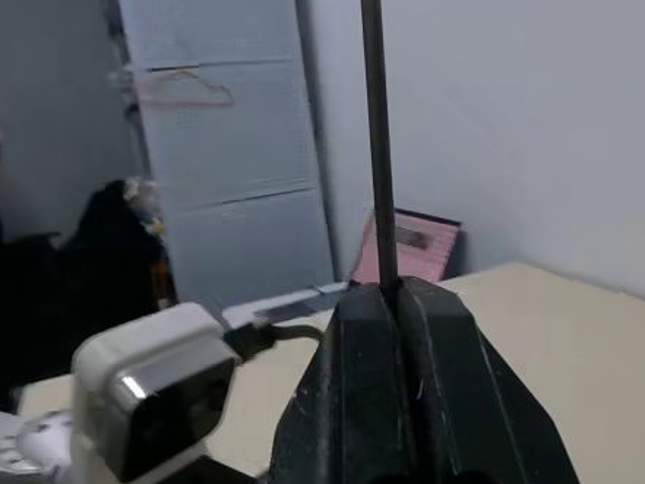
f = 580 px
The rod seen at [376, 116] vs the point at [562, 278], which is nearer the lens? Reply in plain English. From the camera's viewpoint, the closer of the rod seen at [376, 116] and the point at [562, 278] is the rod seen at [376, 116].
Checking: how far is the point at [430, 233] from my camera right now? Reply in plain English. In this image, the depth of the point at [430, 233] is roughly 100.2 cm.
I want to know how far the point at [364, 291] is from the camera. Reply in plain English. The point at [364, 291] sits 9.1 cm from the camera.
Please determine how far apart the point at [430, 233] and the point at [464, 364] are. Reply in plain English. The distance from the point at [430, 233] to the point at [464, 364] is 95.0 cm.
